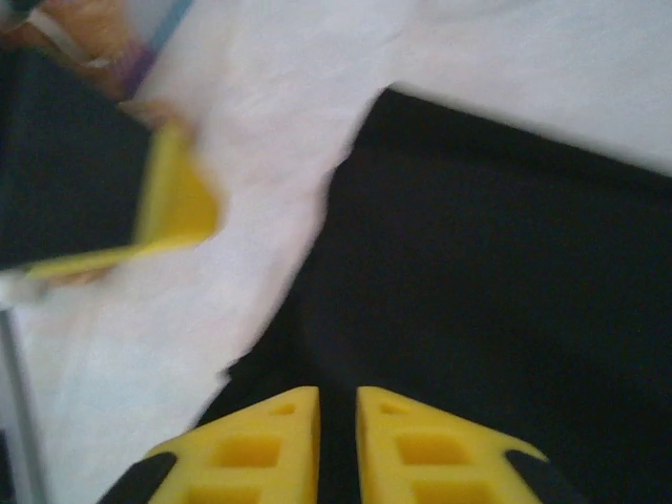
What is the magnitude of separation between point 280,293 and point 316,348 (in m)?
0.049

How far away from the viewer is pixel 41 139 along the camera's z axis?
0.097 m

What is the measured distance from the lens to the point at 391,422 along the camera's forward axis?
0.072 meters

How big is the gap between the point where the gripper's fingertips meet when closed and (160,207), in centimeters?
7.2

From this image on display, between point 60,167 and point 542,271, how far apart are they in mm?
171

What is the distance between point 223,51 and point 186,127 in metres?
0.079

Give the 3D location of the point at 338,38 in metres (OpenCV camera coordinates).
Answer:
(0.005, -0.144, 0.275)

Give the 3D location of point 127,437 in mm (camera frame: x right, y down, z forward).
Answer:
(-142, 128, 285)

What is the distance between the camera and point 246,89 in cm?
31.5

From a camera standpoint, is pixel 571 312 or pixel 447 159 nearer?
pixel 571 312

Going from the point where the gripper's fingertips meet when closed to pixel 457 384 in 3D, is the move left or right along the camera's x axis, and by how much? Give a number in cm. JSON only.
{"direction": "right", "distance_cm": 5.2}

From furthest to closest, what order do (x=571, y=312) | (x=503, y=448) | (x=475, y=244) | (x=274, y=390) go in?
(x=274, y=390)
(x=475, y=244)
(x=571, y=312)
(x=503, y=448)

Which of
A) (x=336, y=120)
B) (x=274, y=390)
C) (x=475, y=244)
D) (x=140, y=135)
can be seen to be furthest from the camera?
(x=336, y=120)

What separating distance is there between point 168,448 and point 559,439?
0.144m

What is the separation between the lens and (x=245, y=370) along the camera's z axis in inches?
9.23

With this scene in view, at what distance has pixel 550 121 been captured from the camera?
0.186 metres

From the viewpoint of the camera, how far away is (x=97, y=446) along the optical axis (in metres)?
0.300

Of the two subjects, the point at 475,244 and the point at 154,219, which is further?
the point at 475,244

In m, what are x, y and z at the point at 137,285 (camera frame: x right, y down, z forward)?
(-0.154, 0.025, 0.326)

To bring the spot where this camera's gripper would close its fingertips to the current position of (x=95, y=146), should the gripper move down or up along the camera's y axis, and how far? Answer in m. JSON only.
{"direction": "up", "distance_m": 0.062}

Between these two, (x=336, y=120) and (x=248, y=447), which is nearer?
(x=248, y=447)

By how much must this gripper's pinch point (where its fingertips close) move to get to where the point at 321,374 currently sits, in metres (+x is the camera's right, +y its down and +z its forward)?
(-0.006, 0.025, 0.110)

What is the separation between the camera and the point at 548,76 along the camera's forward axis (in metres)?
0.192

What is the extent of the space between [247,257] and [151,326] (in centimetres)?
9.9

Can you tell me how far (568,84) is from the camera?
18.6 centimetres

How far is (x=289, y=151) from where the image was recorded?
0.273m

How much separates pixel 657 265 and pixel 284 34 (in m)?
0.279
